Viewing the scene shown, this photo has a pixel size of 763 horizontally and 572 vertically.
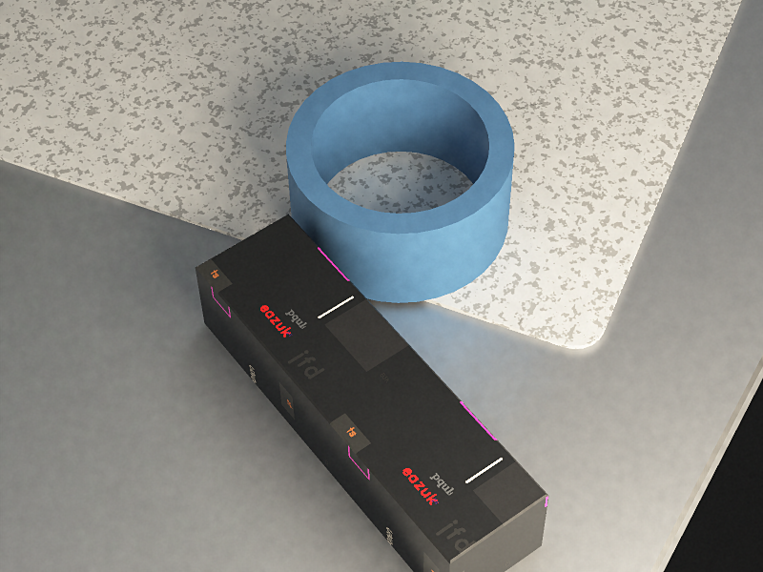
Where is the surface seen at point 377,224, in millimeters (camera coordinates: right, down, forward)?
(-2, -25, 675)

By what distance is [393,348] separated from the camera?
2.130 feet

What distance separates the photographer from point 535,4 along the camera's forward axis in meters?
0.819

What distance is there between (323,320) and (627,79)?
0.222 m

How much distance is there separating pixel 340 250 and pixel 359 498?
10.9cm

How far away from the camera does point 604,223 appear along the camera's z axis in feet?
2.413

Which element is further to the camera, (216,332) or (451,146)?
(451,146)

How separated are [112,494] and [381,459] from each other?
11.6 cm

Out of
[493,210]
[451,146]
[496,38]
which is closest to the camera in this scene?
[493,210]

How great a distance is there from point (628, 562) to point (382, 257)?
0.524ft

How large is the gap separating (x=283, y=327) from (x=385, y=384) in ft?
0.161

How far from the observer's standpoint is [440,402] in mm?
634

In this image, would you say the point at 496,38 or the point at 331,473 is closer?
the point at 331,473

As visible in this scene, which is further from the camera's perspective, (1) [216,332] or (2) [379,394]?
(1) [216,332]

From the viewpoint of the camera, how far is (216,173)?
0.755 m

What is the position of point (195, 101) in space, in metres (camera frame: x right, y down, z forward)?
(-0.088, -0.088, 0.782)

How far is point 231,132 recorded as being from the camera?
0.770 metres

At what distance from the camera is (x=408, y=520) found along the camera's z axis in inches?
23.94

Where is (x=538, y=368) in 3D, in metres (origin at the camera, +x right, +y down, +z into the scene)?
(0.066, 0.035, 0.693)

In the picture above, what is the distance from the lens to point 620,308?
2.331ft

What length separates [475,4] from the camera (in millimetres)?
820

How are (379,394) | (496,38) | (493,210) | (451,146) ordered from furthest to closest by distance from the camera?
(496,38) > (451,146) > (493,210) > (379,394)

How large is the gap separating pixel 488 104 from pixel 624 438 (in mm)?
156
